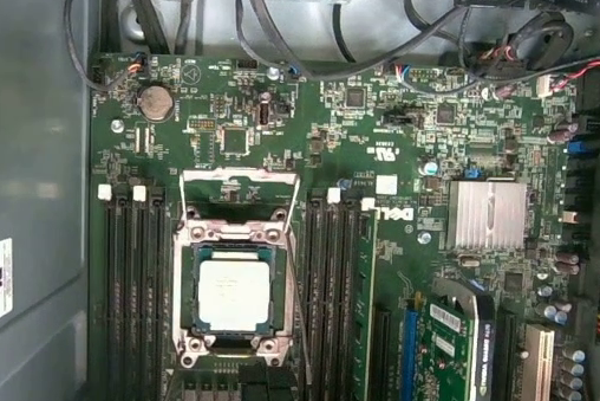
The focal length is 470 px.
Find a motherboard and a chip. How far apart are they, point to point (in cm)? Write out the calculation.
Motherboard: pixel (354, 231), depth ≈ 29.7 cm
Chip: pixel (354, 95), depth ≈ 29.7 cm
Gap in the image plane ≈ 8.6 cm
Depth gap = 29.7 − 29.7 = 0.0 cm
Distance = √(gap in the image plane² + depth gap²) = √(8.6² + 0.0²) = 8.6 cm
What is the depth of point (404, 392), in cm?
30.7
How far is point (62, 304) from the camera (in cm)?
25.6
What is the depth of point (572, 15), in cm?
29.6
